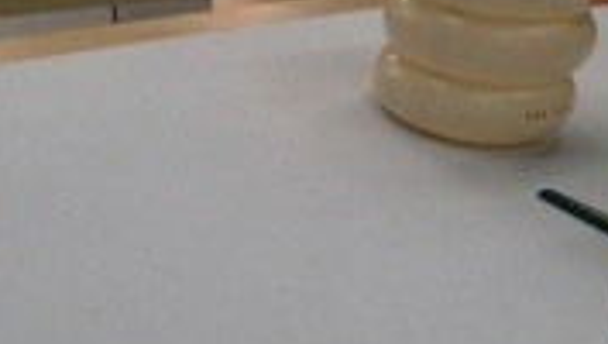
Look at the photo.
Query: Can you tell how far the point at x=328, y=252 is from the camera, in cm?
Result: I'd estimate 29.7 centimetres.
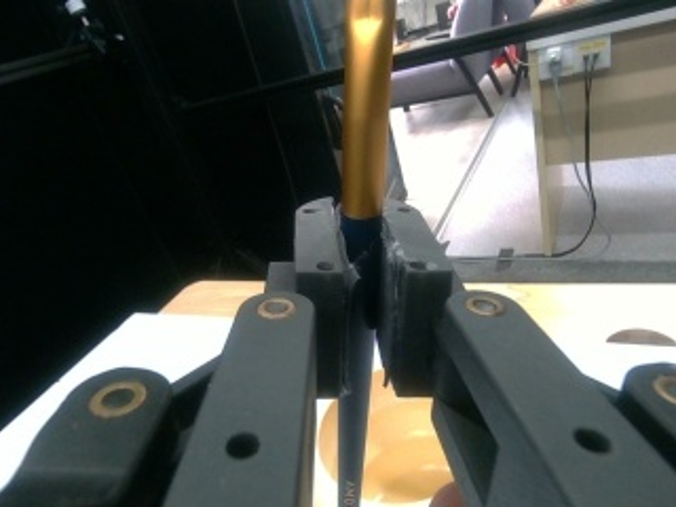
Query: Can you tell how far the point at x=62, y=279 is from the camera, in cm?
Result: I'd estimate 121.3 centimetres.
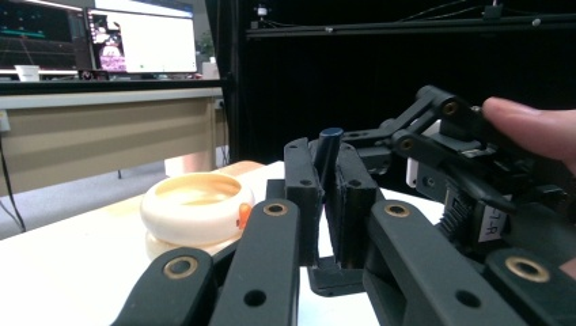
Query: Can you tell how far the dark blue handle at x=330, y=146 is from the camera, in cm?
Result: I'd estimate 9.4 centimetres.
